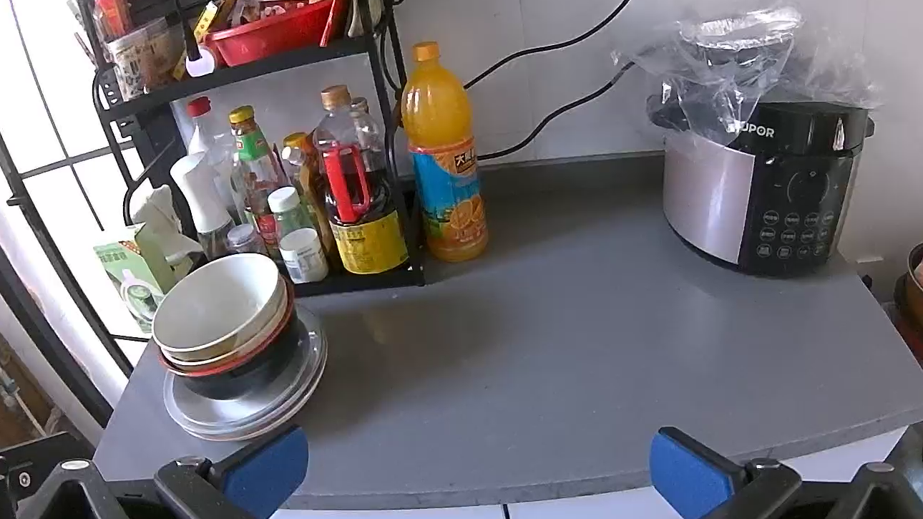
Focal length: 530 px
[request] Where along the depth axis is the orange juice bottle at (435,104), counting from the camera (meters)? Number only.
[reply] 0.587
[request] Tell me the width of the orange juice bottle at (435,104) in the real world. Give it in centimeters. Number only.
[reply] 7.7
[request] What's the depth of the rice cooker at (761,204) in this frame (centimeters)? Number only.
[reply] 53.3
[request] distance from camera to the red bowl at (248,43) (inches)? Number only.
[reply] 20.9
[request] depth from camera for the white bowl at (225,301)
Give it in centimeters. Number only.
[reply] 56.0
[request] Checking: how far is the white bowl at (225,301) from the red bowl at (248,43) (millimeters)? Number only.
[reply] 305
